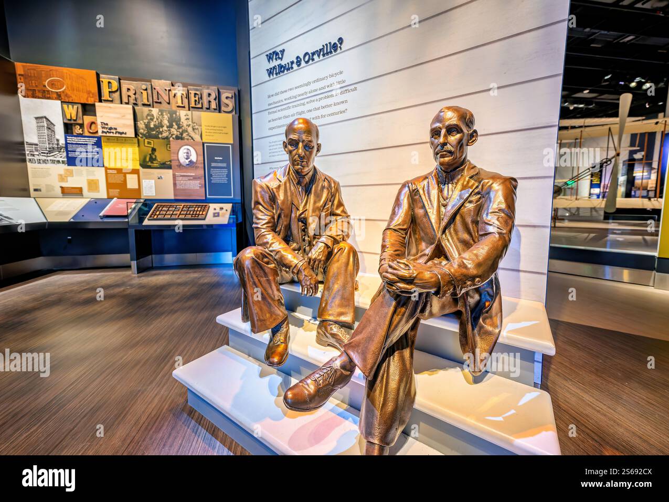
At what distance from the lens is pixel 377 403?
1080 mm

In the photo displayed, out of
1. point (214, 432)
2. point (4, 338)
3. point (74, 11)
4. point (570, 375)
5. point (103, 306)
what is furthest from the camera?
point (74, 11)

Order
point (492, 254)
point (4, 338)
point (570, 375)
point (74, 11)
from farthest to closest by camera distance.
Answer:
point (74, 11)
point (4, 338)
point (570, 375)
point (492, 254)

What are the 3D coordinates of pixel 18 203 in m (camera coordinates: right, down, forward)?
(-4.89, -0.74, 4.40)

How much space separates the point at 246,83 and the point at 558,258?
21.3 ft

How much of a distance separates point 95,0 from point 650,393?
8.62 meters

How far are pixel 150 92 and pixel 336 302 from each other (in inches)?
228

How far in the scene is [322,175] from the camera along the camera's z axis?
83.9 inches

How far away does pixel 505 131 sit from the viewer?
195 centimetres

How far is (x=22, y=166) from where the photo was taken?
15.7ft

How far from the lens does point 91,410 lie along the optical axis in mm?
1612

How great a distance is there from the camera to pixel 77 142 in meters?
4.96

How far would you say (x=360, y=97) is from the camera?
2683 mm

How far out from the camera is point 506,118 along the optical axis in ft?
6.35

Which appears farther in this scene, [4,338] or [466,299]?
[4,338]

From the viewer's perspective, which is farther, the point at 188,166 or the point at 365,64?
the point at 188,166

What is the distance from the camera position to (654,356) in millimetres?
2142

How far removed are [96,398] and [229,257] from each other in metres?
4.09

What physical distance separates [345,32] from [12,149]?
568 cm

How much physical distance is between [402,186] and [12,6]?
24.5 ft

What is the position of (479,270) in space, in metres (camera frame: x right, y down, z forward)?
(0.54, 0.07, 1.05)

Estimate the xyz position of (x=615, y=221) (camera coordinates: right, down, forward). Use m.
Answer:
(9.36, -0.97, 9.33)

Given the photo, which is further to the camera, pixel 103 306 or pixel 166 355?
pixel 103 306
